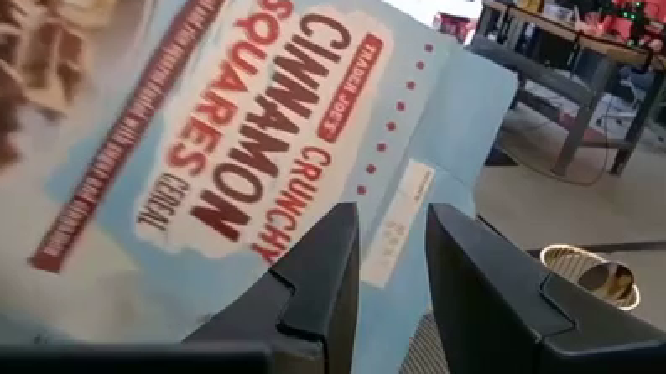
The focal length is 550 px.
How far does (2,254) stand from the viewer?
20.5cm

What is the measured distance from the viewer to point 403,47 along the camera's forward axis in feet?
0.846

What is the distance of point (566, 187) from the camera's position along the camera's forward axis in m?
3.571

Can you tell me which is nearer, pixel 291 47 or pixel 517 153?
pixel 291 47

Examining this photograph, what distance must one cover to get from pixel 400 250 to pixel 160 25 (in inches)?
5.54

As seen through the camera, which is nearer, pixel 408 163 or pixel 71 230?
pixel 71 230

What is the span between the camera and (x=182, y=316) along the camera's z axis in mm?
218

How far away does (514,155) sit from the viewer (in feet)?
12.614

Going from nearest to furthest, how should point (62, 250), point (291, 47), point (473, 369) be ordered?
point (473, 369) < point (62, 250) < point (291, 47)

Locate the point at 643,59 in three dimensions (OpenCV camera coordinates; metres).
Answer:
(1.879, -0.769, 3.233)

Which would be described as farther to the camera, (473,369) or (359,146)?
(359,146)

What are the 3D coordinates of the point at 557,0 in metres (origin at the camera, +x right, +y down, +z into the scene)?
(1.635, -1.350, 3.883)

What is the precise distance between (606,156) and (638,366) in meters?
4.723

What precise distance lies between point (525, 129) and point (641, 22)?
1195 millimetres

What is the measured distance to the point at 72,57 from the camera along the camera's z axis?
224mm

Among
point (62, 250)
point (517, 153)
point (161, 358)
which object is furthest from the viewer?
point (517, 153)

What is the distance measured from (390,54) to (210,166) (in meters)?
0.097

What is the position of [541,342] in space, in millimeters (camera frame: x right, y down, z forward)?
(23, 17, 62)

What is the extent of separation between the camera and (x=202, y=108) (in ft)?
0.771

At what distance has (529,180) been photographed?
3510mm

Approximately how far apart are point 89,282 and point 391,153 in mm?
132

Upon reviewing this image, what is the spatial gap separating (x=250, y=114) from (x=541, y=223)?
9.887 ft

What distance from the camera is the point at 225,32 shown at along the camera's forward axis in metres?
0.243
